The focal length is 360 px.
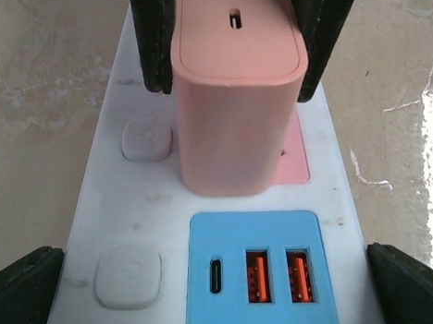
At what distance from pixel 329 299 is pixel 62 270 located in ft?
0.208

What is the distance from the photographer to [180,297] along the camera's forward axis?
3.35 inches

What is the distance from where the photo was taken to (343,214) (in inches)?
3.78

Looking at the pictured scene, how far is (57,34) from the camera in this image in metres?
0.265

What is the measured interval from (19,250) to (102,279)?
0.155 metres

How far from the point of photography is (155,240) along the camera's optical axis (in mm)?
93

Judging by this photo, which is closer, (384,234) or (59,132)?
(384,234)

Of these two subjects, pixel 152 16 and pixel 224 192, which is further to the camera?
pixel 224 192

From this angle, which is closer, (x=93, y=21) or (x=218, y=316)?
(x=218, y=316)

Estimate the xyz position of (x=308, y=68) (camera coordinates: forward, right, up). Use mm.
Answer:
(83, 21, 22)

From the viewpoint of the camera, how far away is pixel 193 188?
9.8 cm

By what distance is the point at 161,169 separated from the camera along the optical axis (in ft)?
0.342

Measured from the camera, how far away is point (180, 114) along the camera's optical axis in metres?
0.077

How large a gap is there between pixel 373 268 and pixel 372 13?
20.8cm

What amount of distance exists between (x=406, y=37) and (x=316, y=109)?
15.8cm

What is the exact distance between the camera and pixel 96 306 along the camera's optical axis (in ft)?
0.277

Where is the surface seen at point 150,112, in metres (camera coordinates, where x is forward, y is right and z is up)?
(0.116, -0.021, 0.016)
